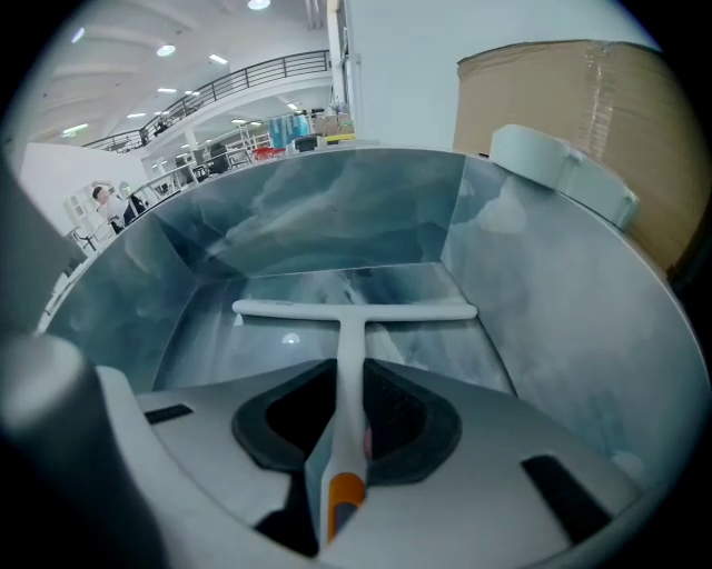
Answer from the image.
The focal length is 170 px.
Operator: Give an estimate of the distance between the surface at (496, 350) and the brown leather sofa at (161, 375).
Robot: I can't spot any brown leather sofa.
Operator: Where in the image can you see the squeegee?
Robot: (353, 316)
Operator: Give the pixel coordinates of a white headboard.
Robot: I don't see a white headboard.
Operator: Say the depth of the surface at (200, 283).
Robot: The camera is 18.1 centimetres from the surface at (200, 283).
